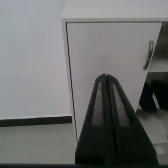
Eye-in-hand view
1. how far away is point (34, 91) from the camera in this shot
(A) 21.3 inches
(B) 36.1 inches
B
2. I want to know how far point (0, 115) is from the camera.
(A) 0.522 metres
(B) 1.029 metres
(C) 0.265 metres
B
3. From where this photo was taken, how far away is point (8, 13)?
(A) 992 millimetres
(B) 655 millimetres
B
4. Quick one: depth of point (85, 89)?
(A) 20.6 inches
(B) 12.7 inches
A
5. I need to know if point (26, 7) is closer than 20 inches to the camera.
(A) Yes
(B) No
B
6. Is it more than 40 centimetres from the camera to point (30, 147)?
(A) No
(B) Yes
B
